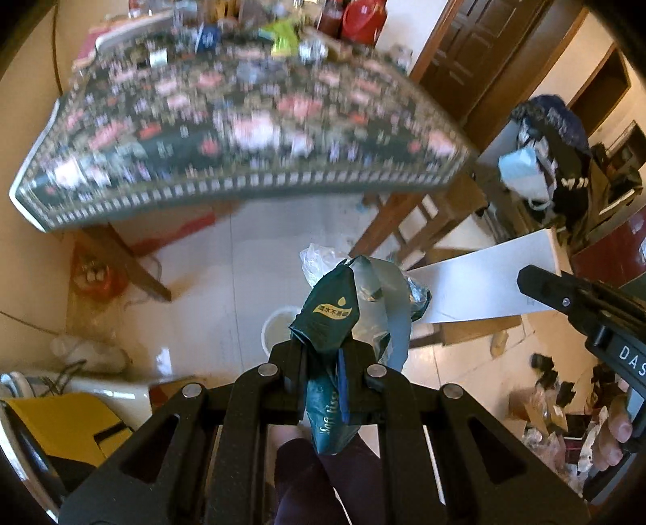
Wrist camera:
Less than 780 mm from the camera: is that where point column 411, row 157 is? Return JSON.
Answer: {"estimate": true}
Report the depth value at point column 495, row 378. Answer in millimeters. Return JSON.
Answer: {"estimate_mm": 959}
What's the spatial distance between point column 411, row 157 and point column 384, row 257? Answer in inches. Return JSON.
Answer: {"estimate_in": 30.7}
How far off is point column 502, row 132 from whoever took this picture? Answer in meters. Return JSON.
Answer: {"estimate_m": 1.169}
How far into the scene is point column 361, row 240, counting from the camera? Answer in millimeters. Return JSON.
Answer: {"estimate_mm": 691}
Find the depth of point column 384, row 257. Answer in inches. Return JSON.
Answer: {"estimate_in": 41.9}
